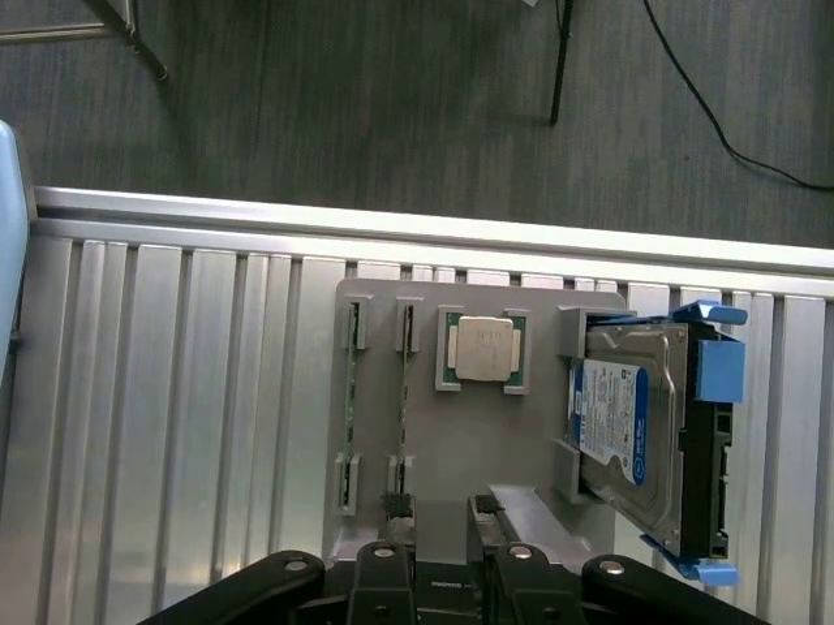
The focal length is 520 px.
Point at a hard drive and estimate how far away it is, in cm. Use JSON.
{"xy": [653, 443], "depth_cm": 24.0}
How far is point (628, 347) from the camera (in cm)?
27.2
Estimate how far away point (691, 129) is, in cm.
126.6
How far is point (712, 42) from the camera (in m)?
1.283
